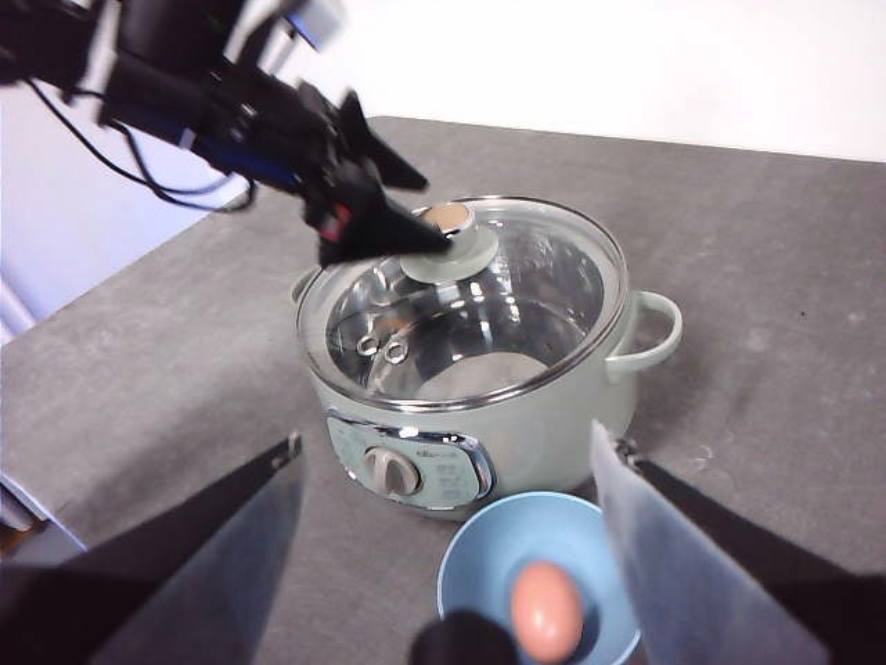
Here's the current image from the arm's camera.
Tell me the sideways offset of the egg relative to the end effector. Use inches. 2.2 inches to the right.
Measure the sideways offset of the steamer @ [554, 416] from the jaws. Use inches. 2.5 inches to the right.
What is the two-direction offset between the gripper axis and the blue plate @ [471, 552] (inches)? 0.4 inches to the right; 7.9 inches down.
How far does the hand have to reach forward to get level with the blue plate (inches)? 7.9 inches.
